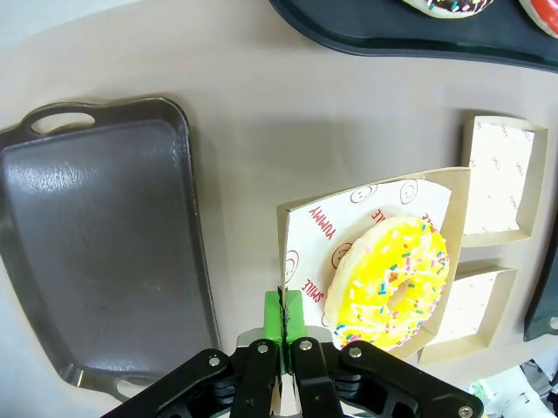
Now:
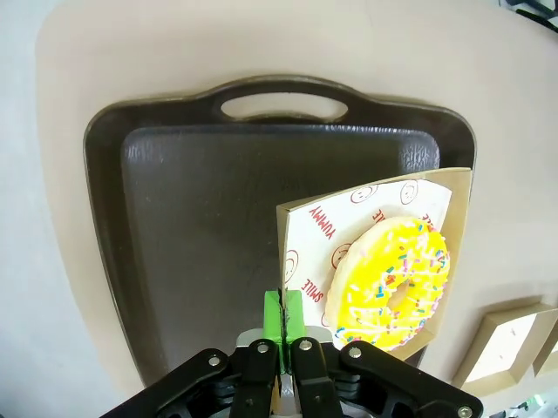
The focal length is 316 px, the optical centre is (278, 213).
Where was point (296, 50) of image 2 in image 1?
[72, 82]
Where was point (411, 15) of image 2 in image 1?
[145, 29]
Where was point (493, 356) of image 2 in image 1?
hidden
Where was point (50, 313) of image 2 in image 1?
out of view
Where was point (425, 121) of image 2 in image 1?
[151, 110]
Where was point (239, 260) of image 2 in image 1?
[64, 230]
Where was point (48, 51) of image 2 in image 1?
out of view
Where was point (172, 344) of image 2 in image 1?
[46, 299]
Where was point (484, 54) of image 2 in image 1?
[218, 36]
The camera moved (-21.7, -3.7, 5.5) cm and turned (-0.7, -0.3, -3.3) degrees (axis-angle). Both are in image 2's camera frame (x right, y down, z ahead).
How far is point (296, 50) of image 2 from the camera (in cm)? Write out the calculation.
In image 1: (72, 82)
Lens distortion: too large to triangulate
Depth ≈ 20.2 cm
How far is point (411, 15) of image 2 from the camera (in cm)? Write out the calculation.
In image 1: (145, 29)
Lens distortion: too large to triangulate
Depth ≈ 19.1 cm
